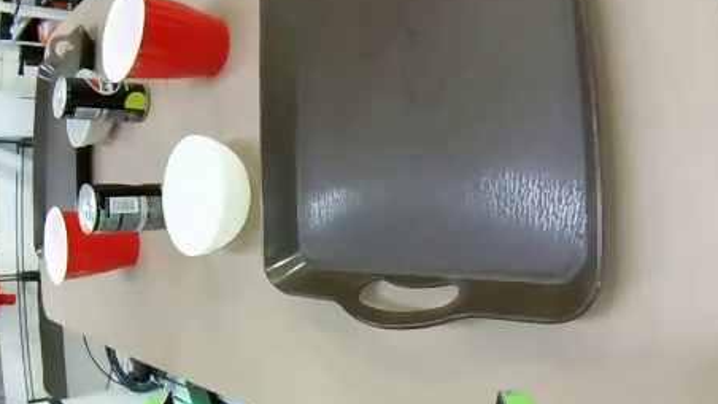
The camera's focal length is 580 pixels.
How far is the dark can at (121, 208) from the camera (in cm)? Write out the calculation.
Actual span ≈ 4.8 cm
Opposite edges: (121, 185), (121, 231)
Span in the image = 231 - 185 = 46 px
Distance from the camera = focal length × actual span / span in the image = 580 × 4.8 / 46 = 60.5 cm
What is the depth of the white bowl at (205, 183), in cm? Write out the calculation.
Actual span ≈ 10.5 cm
Opposite edges: (206, 137), (206, 253)
Span in the image = 253 - 137 = 116 px
Distance from the camera = focal length × actual span / span in the image = 580 × 10.5 / 116 = 52.5 cm
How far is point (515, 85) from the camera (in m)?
0.333
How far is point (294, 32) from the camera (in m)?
0.480
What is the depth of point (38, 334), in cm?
382.3
